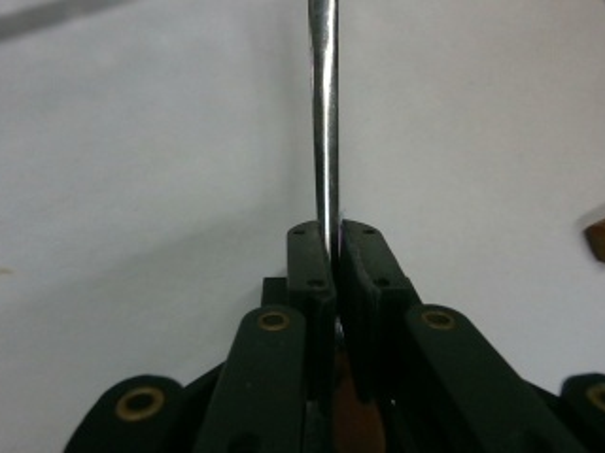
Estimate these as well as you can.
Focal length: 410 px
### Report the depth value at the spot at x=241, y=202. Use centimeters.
Approximately 12.1 cm.

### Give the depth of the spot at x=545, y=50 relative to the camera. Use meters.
Roughly 0.190 m.

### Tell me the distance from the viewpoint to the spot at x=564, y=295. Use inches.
It's about 6.0 in away.

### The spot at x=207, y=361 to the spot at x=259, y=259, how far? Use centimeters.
Looks like 3.1 cm.

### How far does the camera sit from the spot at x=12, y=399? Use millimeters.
90 mm.

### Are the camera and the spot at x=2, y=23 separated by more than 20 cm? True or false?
False

